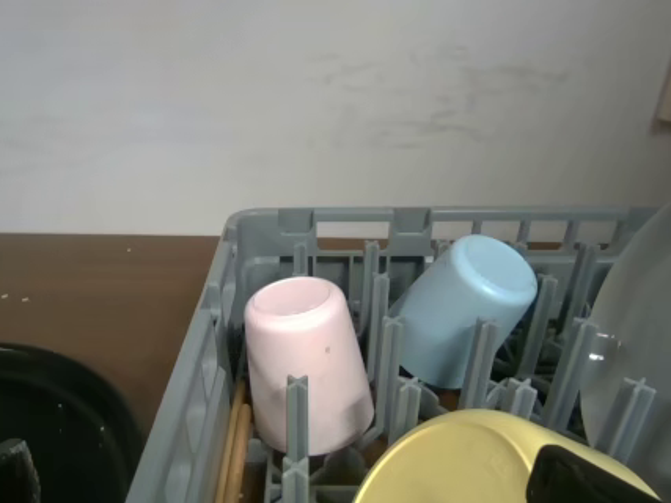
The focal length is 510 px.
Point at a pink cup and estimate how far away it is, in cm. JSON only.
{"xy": [305, 362], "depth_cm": 27.2}
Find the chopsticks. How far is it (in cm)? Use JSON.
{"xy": [233, 470], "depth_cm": 28.5}
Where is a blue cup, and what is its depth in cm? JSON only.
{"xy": [467, 307], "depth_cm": 30.3}
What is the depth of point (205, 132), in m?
0.590
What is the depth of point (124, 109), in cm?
58.6
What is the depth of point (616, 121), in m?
0.541
